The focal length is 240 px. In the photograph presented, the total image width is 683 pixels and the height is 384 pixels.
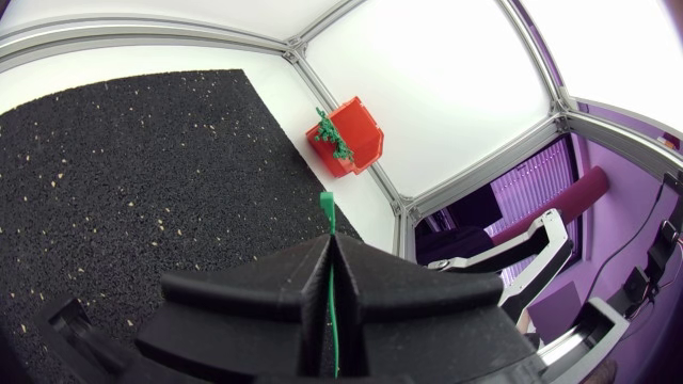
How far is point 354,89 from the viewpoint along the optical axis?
2.552 feet

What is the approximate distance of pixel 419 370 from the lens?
1.00 inches

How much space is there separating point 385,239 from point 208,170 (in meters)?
0.514

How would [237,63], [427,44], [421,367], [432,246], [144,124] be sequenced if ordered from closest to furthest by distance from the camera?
1. [421,367]
2. [144,124]
3. [237,63]
4. [427,44]
5. [432,246]

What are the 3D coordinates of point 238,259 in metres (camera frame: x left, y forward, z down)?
(0.104, 0.245, 0.096)

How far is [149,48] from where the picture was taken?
0.266 meters

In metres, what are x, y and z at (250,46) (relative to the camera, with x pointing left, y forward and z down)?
(0.209, 0.537, -0.330)

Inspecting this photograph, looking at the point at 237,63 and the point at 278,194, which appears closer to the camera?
the point at 278,194

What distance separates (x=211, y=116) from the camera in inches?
12.55

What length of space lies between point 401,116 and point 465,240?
0.660 m

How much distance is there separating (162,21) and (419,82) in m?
0.723

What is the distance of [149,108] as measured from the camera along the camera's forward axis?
0.745 ft

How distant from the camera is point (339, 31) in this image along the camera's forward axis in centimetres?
71.7

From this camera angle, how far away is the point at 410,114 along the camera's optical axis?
0.759 meters

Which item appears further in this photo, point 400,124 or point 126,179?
point 400,124

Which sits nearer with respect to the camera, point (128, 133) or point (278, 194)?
point (128, 133)

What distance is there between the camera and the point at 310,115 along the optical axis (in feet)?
2.145

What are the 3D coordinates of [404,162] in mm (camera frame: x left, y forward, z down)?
(-257, 821, -40)

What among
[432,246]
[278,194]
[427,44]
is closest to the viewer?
[278,194]

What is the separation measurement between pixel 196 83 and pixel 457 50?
2.443 feet

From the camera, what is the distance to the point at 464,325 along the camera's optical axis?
0.033 meters

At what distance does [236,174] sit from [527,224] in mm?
2658

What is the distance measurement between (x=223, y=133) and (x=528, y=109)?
92.1 centimetres
